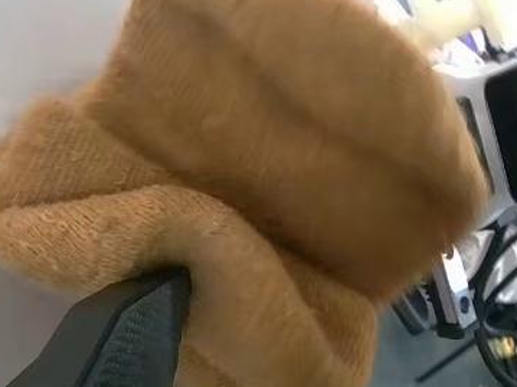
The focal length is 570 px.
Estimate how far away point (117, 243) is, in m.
0.090
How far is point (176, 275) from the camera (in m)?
0.094
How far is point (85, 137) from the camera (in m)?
0.103
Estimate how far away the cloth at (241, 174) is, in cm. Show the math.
Actual size ~ 7.5 cm
Endpoints: (96, 79), (409, 285)
Size in pixels = sqrt((409 - 96)**2 + (285 - 79)**2) = 375 px
Distance = focal length * actual size / size in pixels = 570 * 7.5 / 375 = 11.4 cm
